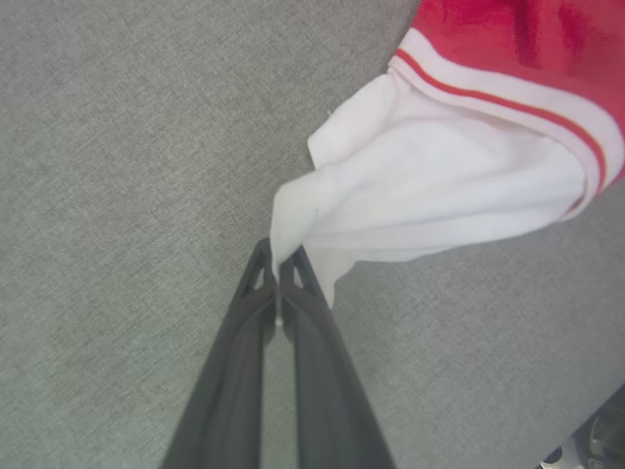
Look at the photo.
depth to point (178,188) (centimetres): 14.2
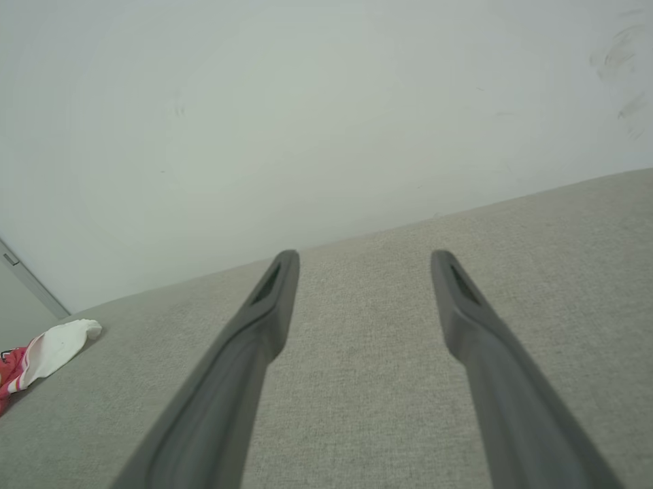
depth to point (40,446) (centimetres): 33.5
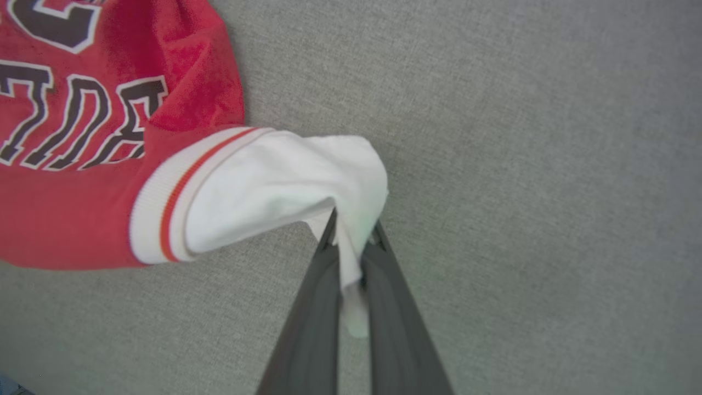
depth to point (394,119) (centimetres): 14.7
